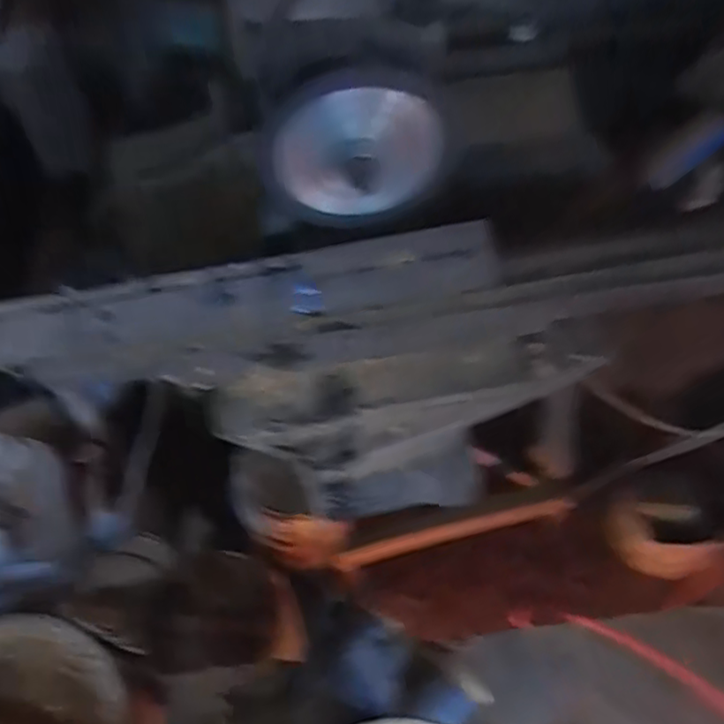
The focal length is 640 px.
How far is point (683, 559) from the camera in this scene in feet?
3.12

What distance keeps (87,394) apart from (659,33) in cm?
129.2

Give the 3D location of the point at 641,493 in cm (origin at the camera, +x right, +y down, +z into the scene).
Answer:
(42.2, 19.8, 97.3)

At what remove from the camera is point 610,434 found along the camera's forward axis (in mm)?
1072

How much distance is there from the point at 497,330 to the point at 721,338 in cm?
60.5

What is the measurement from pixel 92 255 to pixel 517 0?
0.84 metres

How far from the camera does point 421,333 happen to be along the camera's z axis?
465mm

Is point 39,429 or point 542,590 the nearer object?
point 542,590

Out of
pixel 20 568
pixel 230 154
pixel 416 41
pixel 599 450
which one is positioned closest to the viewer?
pixel 416 41

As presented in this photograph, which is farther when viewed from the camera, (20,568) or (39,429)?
(39,429)

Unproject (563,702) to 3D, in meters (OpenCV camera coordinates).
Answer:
(0.190, 0.320, 0.606)

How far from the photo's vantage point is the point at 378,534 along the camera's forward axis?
35.79 inches

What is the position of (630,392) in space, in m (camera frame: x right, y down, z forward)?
(0.419, 0.047, 1.005)

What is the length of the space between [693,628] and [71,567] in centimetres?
78.3

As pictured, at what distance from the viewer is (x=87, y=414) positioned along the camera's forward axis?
118.6 centimetres

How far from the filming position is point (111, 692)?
2.245ft

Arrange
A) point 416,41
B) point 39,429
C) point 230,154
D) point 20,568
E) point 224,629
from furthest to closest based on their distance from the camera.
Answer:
point 39,429, point 20,568, point 224,629, point 230,154, point 416,41

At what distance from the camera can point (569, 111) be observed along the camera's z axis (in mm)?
594

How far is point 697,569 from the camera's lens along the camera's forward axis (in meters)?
0.97

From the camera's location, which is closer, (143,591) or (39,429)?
(143,591)

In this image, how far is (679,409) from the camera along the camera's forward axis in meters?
1.02

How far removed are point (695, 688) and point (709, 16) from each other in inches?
47.47

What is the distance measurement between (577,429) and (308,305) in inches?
29.95
